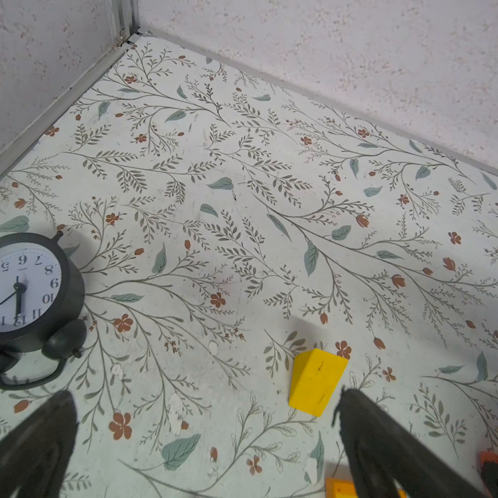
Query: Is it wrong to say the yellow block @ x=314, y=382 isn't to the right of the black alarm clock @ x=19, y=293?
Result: yes
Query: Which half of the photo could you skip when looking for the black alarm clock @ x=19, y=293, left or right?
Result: right
